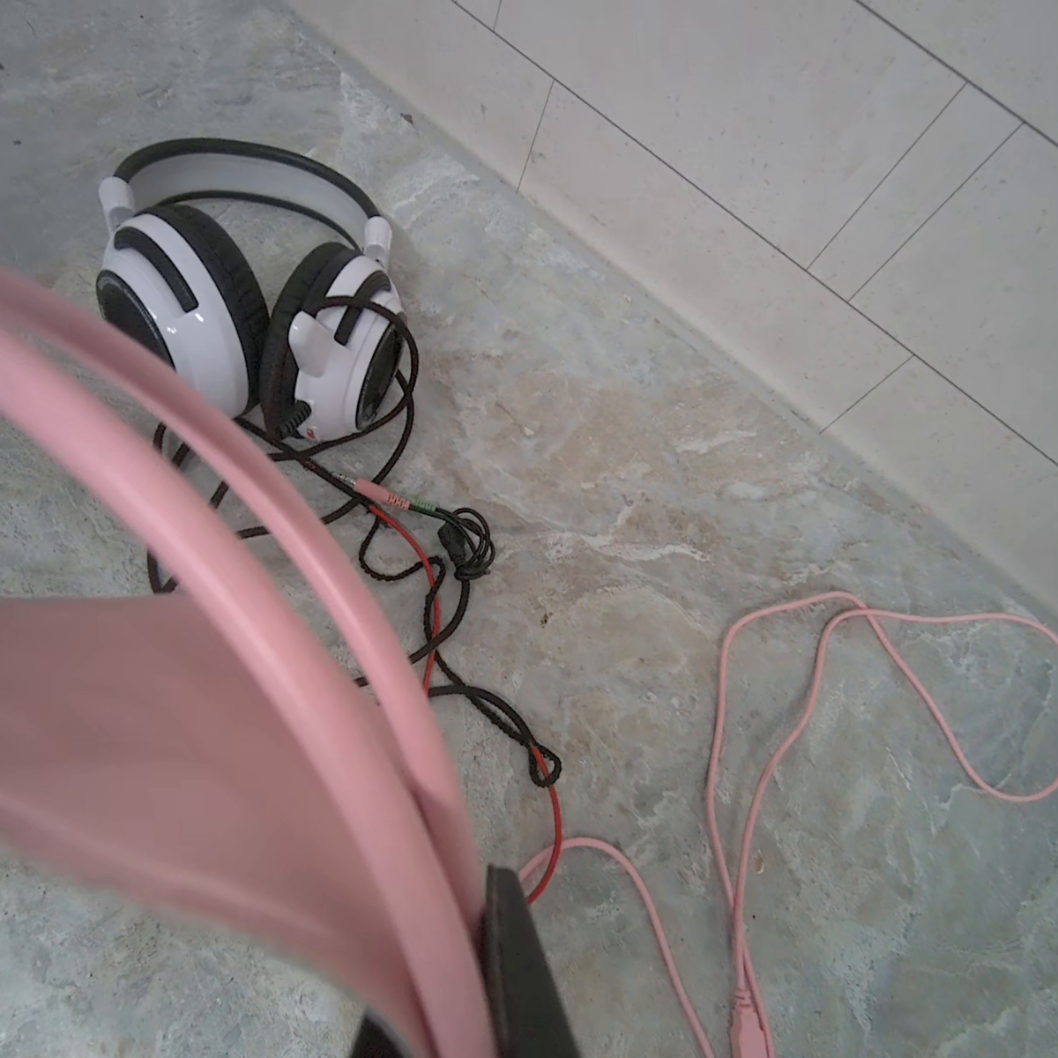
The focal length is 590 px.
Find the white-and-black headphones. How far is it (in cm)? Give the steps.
Position in the image: (312, 365)
Edge pixels: (96, 285), (396, 293)
Size in the image = sqrt((396 - 96)**2 + (293 - 285)**2) = 300 px
True size ~ 14.6 cm
Distance from the camera = focal length * true size / size in the image = 590 * 14.6 / 300 = 28.7 cm
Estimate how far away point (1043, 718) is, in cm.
43.0
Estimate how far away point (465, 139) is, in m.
0.532
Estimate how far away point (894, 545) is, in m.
0.458
